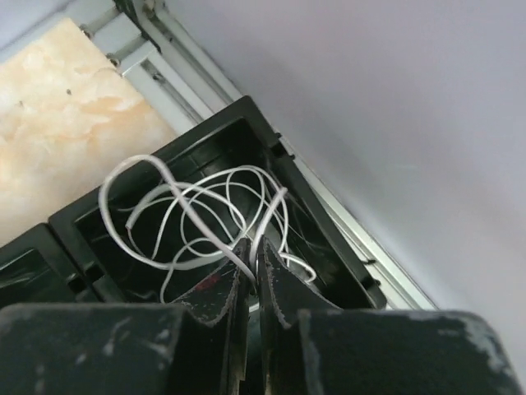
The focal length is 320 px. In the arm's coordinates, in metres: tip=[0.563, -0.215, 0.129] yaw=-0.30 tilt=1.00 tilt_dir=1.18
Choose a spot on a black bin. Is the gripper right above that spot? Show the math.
Black bin: pixel (26, 257)
Where the gripper would land: (239, 241)
Gap right in the image: about -0.109 m
Gap up in the image: about -0.006 m
Image right, in the arm's axes = (cos(yaw), sin(yaw)) = (cos(-0.30), sin(-0.30)) = (0.955, -0.296)
Image up, in the arm's axes = (-sin(yaw), cos(yaw)) = (0.296, 0.955)
Move = gap right * image right + gap up * image up = -0.109 * (0.955, -0.296) + (-0.006) * (0.296, 0.955) = (-0.106, 0.027) m
New position = tip + move = (0.563, -0.215) + (-0.106, 0.027) = (0.457, -0.188) m
Distance to move = sqrt((-0.106)^2 + 0.027^2) = 0.109 m
Lined up (within 0.02 m)? 0.109 >= 0.02, so no
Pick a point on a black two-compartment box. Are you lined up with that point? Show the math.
Black two-compartment box: pixel (236, 137)
Where the gripper would land: (239, 241)
Gap right in the image: about -0.008 m
Gap up in the image: about 0.062 m
Image right, in the arm's axes = (cos(yaw), sin(yaw)) = (cos(-0.30), sin(-0.30)) = (0.955, -0.296)
Image up, in the arm's axes = (-sin(yaw), cos(yaw)) = (0.296, 0.955)
Move = gap right * image right + gap up * image up = -0.008 * (0.955, -0.296) + 0.062 * (0.296, 0.955) = (0.011, 0.062) m
New position = tip + move = (0.563, -0.215) + (0.011, 0.062) = (0.574, -0.153) m
Distance to move = sqrt(0.011^2 + 0.062^2) = 0.063 m
Lined up (within 0.02 m)? 0.063 >= 0.02, so no
